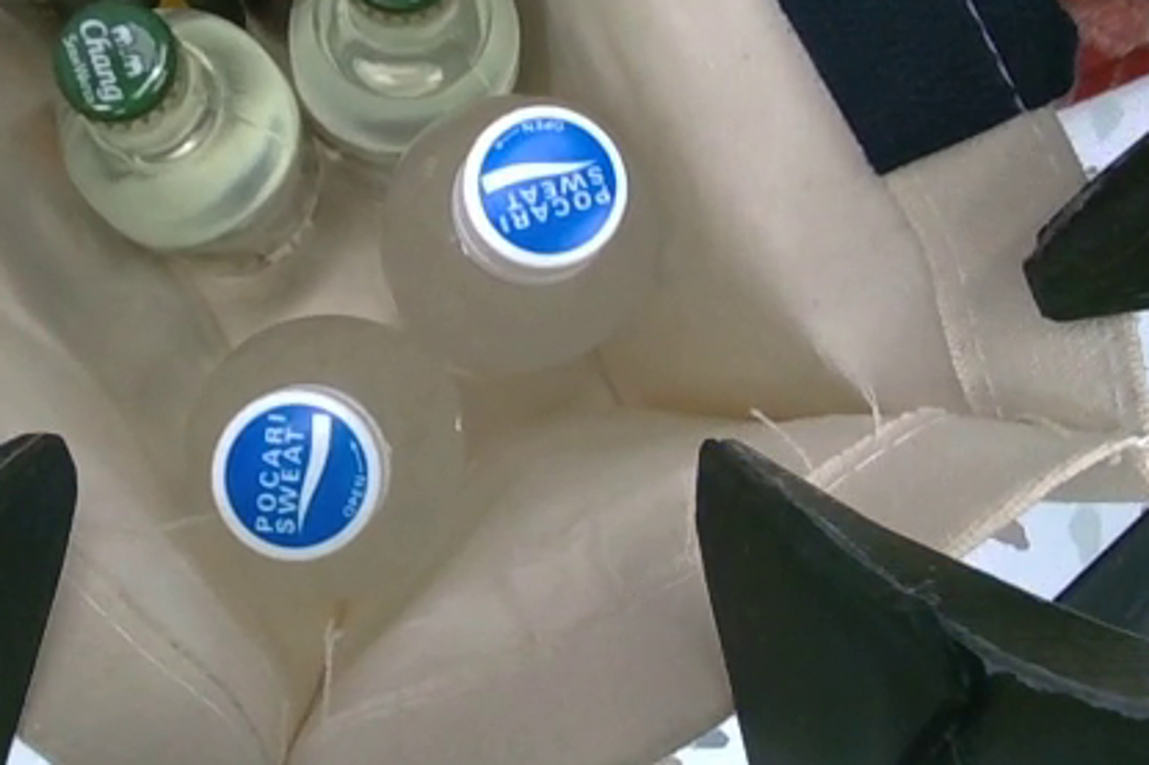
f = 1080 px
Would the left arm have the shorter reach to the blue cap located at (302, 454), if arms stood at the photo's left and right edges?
yes
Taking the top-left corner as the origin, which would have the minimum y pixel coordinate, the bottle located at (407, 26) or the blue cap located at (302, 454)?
the bottle
